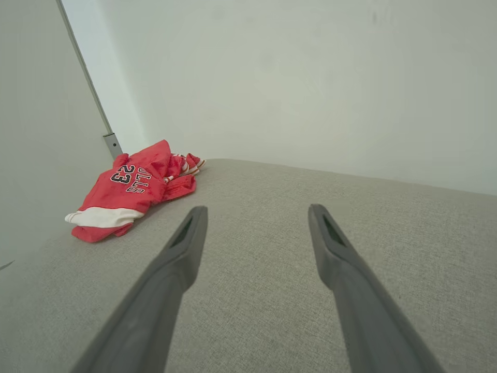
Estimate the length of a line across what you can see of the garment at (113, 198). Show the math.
Actual span ~ 20.5 cm
Edges: (75, 223), (182, 157)
Span in the image = sqrt((182 - 75)**2 + (223 - 157)**2) = 126 px
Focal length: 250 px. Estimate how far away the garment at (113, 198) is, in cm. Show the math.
Depth = focal length * actual span / span in the image = 250 * 20.5 / 126 = 40.7 cm
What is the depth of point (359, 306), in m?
0.068
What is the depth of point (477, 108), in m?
0.421
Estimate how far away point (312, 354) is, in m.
0.184
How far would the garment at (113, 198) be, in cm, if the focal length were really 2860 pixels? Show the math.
Depth = focal length * actual span / span in the image = 2860 * 20.5 / 126 = 465.3 cm
